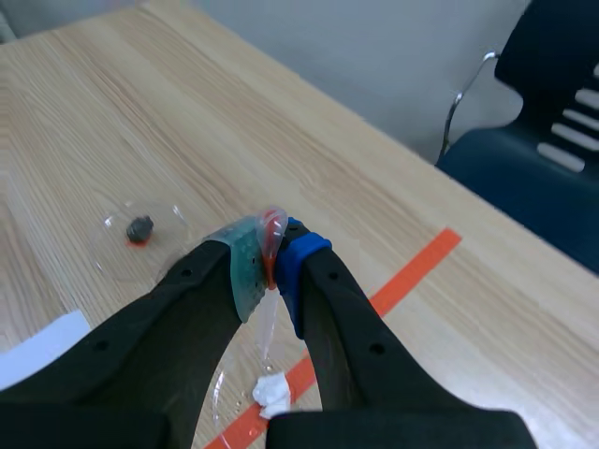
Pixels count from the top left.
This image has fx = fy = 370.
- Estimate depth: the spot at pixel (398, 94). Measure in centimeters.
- 99.2 centimeters
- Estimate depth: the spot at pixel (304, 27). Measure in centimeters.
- 95.5 centimeters
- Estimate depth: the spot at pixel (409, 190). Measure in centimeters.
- 41.9 centimeters
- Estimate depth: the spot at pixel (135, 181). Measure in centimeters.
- 41.0 centimeters
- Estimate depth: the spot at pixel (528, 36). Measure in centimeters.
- 72.2 centimeters
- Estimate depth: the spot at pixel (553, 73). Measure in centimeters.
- 74.3 centimeters
